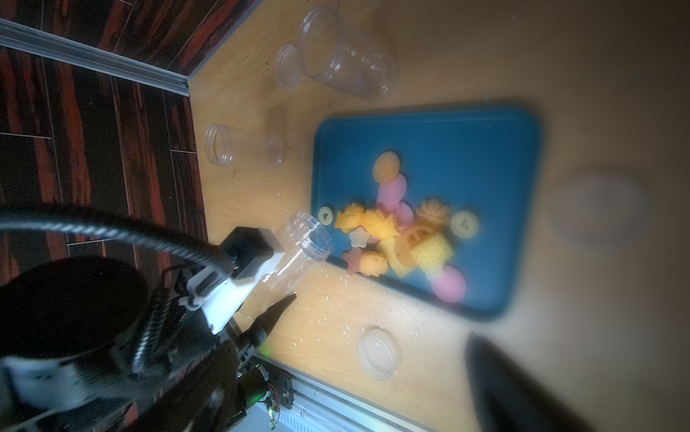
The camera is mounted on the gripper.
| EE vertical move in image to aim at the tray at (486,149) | up |
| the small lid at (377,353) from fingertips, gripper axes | right 4 cm, then down 26 cm, then forward 18 cm |
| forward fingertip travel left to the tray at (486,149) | 20 cm |
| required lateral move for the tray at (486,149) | right |
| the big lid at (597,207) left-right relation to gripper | right |
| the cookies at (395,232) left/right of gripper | right |
